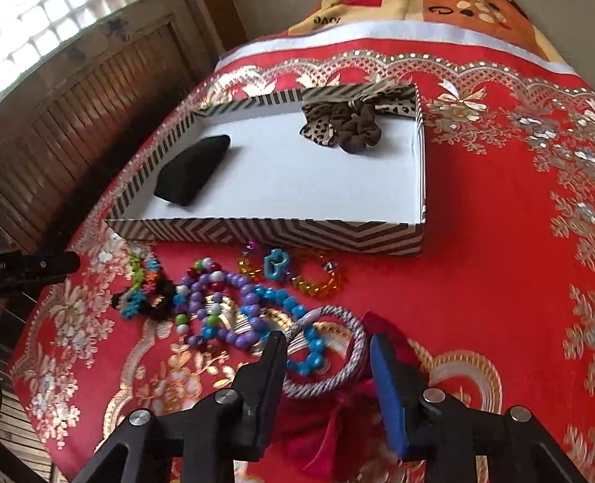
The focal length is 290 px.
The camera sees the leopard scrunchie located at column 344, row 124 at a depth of 11 inches.
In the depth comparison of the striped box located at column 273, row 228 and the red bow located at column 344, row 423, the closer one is the red bow.
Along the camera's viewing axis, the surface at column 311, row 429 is 5 inches out.
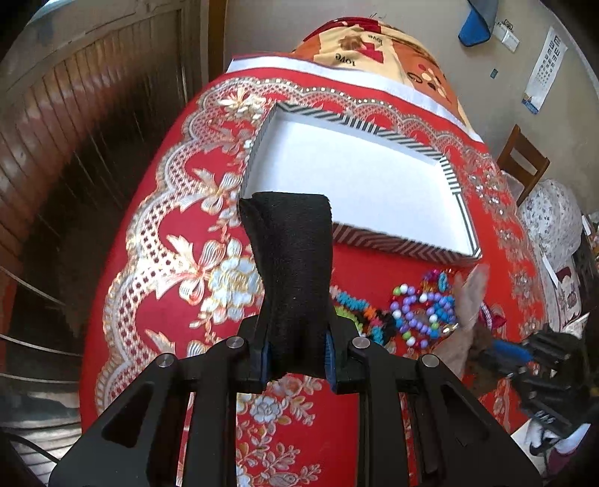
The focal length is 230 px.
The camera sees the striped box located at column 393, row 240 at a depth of 9 inches.
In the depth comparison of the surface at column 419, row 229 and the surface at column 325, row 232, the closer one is the surface at column 325, row 232.
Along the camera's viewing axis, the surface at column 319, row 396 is 7 inches out.
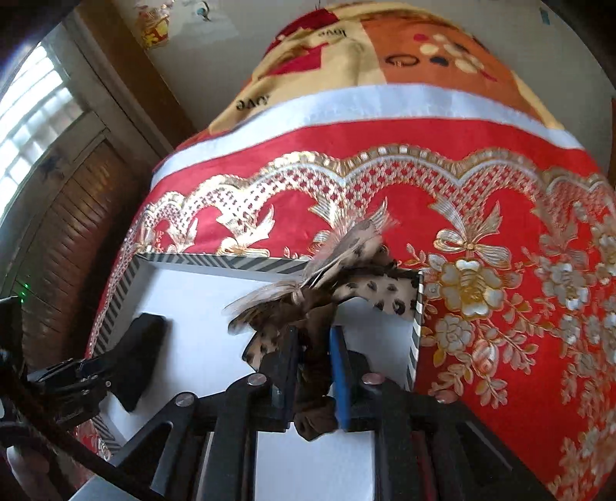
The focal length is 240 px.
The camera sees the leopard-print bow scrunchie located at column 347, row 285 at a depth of 5 inches.
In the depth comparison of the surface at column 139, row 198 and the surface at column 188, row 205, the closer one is the surface at column 188, row 205.
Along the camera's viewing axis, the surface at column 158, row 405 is 7 inches out.
